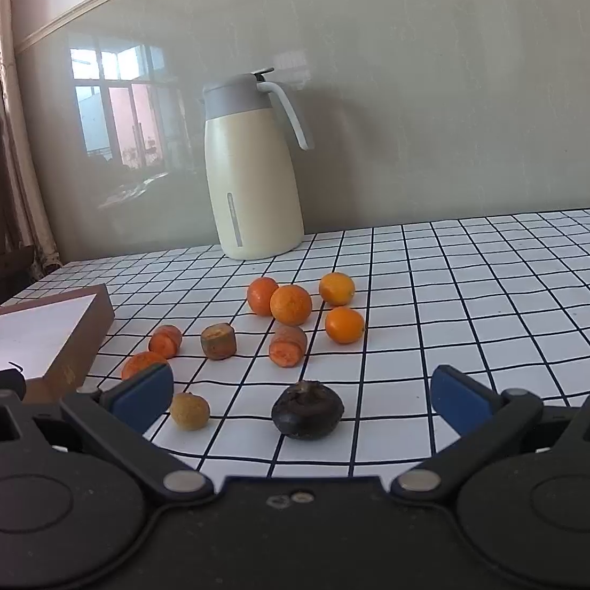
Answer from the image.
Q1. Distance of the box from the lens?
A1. 17.4in

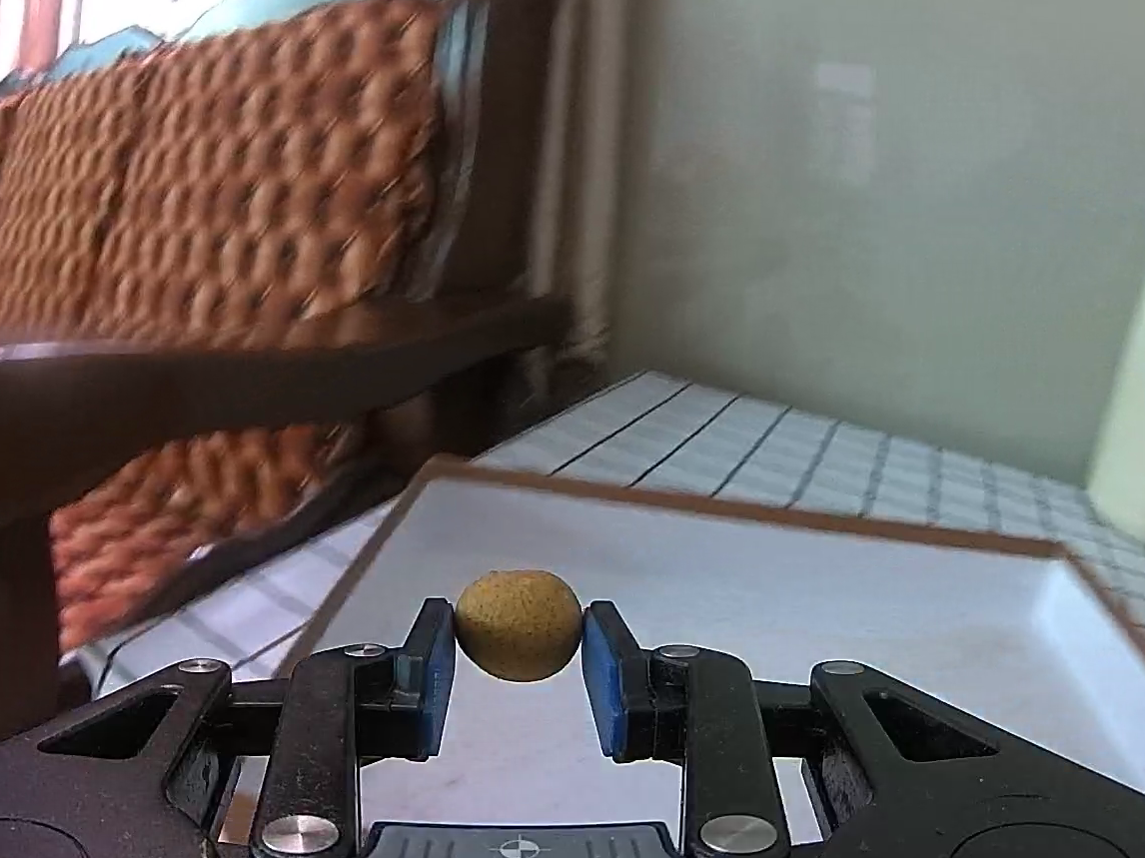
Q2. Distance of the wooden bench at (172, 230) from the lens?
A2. 28.9in

